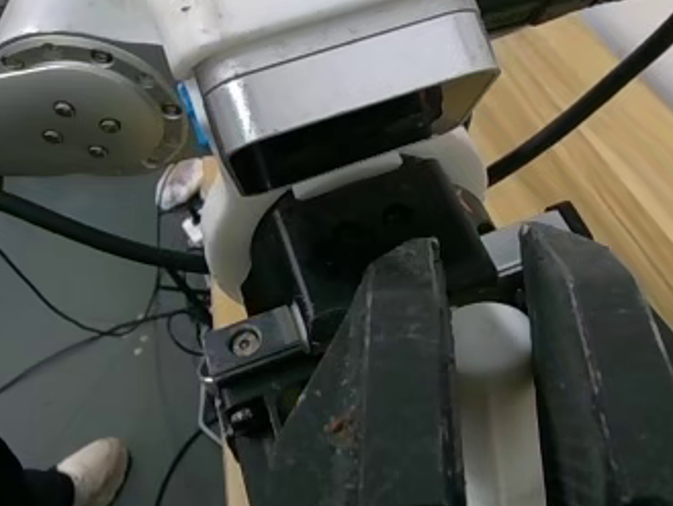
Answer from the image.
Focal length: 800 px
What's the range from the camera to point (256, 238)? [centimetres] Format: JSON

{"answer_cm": 15.9}

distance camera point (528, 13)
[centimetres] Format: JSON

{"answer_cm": 14.5}

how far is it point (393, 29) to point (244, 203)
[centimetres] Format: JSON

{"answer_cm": 6.2}

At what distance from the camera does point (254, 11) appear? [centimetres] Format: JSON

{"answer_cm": 10.3}

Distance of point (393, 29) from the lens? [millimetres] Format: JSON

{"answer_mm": 104}

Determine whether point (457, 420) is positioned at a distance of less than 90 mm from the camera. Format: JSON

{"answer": true}

